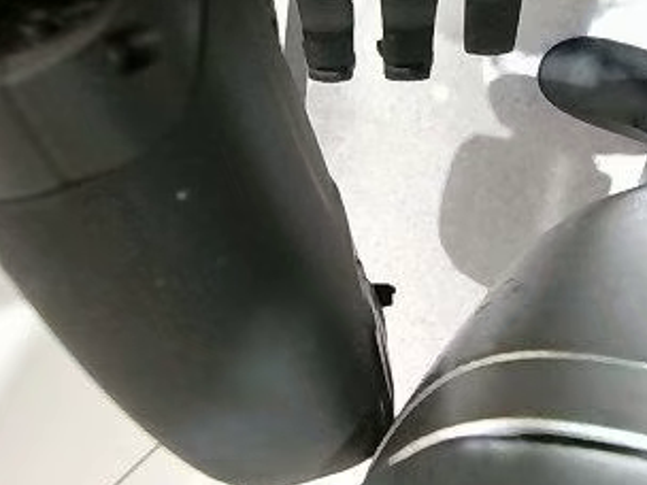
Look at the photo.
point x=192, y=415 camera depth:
77 mm
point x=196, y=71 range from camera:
52 mm
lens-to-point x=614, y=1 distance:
559 mm
